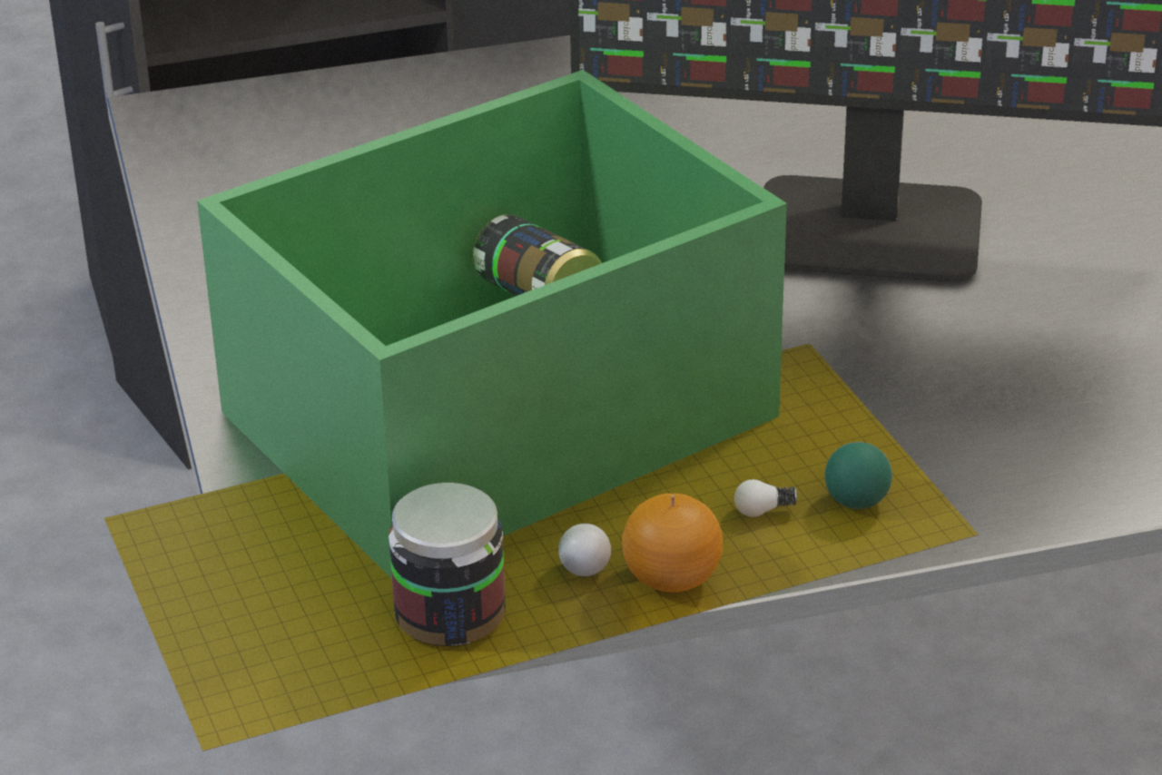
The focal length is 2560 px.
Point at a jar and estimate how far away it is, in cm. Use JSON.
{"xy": [447, 564], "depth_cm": 197.8}
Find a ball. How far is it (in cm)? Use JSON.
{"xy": [585, 550], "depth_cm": 207.3}
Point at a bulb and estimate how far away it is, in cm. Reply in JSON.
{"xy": [763, 497], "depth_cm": 214.4}
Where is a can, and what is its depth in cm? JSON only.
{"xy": [526, 255], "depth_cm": 228.5}
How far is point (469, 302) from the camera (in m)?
2.396
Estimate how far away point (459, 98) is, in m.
2.784
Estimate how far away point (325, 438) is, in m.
2.118
